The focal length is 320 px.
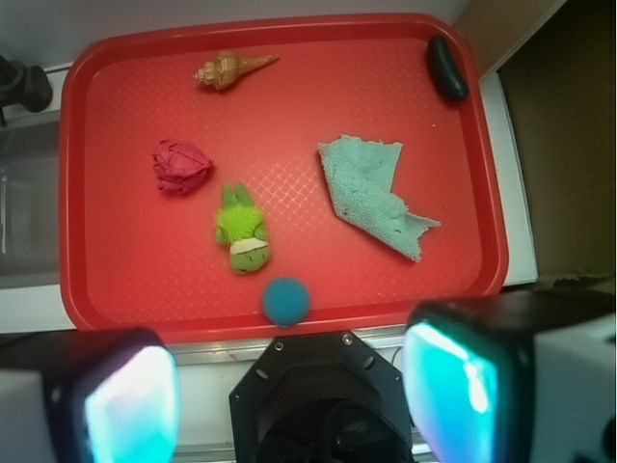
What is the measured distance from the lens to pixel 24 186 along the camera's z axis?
31.6 centimetres

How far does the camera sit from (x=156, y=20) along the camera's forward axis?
300 millimetres

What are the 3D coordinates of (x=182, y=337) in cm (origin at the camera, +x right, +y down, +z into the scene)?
(-9.7, 8.8, 27.5)

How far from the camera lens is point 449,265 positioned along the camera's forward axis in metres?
0.298

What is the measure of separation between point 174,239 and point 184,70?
0.175 metres

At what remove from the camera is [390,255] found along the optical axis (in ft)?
0.981

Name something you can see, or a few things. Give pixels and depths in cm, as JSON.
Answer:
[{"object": "blue cloth", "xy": [371, 193], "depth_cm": 28.7}, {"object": "shell", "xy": [228, 70], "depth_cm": 30.2}, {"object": "blue ball", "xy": [286, 301], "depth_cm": 27.0}, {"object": "red wad", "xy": [181, 166], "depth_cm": 27.4}, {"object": "dark pod", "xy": [447, 68], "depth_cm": 29.6}, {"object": "green toy", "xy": [242, 231], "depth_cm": 27.3}]

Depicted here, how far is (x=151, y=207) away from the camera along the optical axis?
30.4 cm

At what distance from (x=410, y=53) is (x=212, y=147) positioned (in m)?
0.226

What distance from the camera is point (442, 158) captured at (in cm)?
30.9

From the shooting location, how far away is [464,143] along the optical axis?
31.0 cm

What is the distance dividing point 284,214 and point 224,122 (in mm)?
110

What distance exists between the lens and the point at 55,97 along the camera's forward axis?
323mm

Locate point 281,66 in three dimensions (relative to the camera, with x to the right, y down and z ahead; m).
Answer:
(-0.012, -0.174, 0.320)

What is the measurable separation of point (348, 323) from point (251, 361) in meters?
0.095
